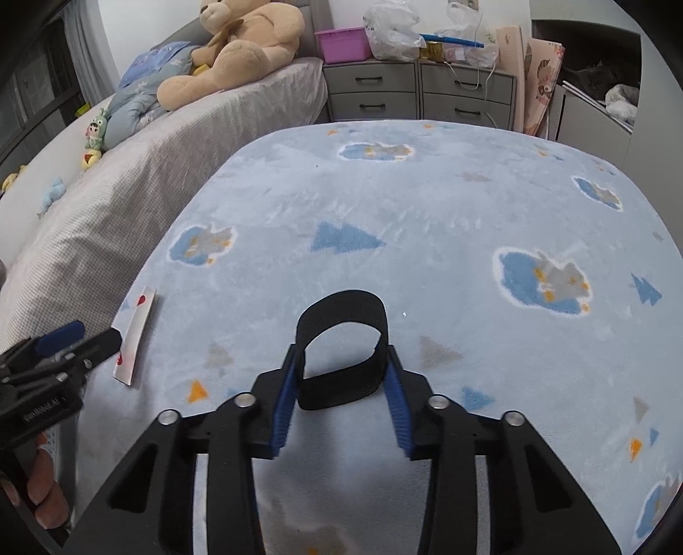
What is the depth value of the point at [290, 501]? 9.6 centimeters
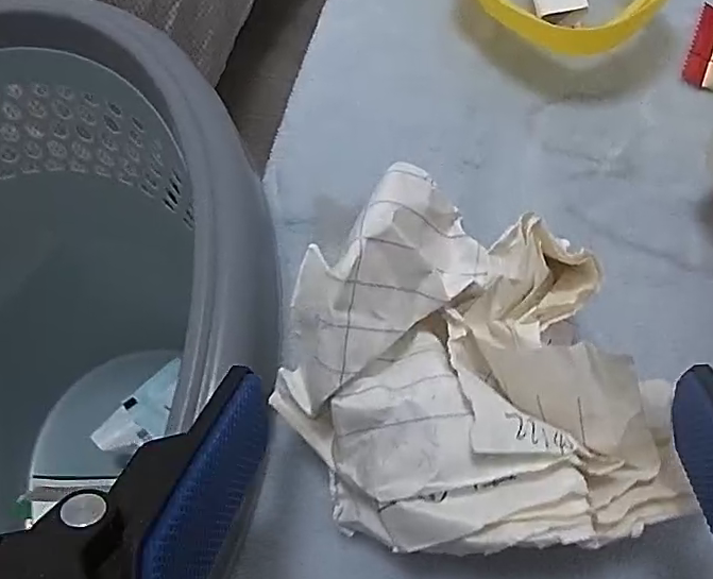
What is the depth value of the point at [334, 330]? 12.5 centimeters
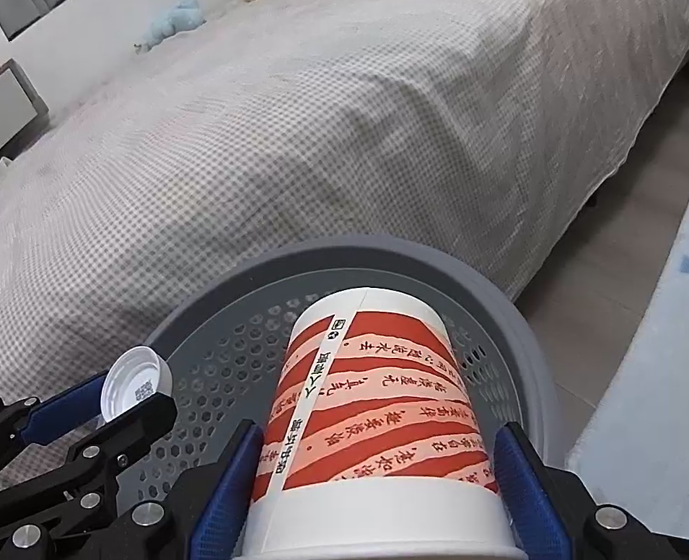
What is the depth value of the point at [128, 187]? 34.9 centimeters
